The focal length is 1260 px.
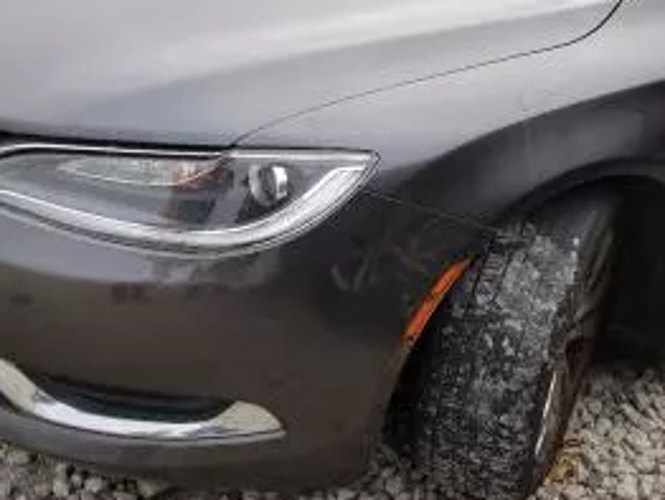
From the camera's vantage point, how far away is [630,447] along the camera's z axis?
2941 millimetres

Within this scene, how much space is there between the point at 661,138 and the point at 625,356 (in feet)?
2.25

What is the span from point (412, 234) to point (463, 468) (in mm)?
583

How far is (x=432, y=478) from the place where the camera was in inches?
103

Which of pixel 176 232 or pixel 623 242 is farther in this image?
pixel 623 242

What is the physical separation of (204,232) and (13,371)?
44cm

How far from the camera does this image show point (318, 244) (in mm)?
2138

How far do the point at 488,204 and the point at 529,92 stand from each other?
223mm

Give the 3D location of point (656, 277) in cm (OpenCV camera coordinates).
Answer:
(71, 7, 272)

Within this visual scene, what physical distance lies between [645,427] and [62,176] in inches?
61.2

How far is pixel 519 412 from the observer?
2.46 m

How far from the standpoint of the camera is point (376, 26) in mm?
2345

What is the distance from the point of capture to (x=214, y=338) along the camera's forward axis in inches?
85.8

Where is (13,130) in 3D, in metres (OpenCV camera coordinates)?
(-0.53, -0.20, 2.21)

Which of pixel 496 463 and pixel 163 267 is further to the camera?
pixel 496 463

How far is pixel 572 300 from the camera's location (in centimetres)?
245

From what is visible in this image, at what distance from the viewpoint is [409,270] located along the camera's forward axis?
2.22 m

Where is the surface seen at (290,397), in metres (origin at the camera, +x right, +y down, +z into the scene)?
(-0.07, 0.25, 2.27)

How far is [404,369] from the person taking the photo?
2.52 meters

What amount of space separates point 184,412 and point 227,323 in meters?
0.22
